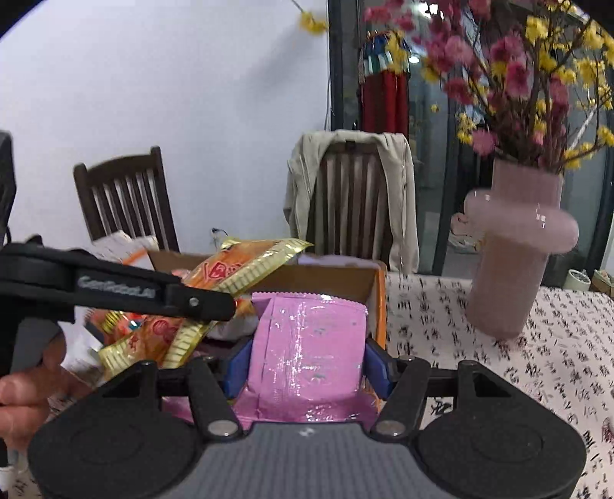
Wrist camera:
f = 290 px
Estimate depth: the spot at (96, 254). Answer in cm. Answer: 49.5 cm
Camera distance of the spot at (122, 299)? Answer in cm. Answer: 9.3 cm
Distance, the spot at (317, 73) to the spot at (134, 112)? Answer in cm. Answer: 108.2 cm
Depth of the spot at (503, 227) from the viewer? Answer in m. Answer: 0.237 m
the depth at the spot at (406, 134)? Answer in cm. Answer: 104.9 cm
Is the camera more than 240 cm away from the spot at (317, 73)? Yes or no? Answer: no
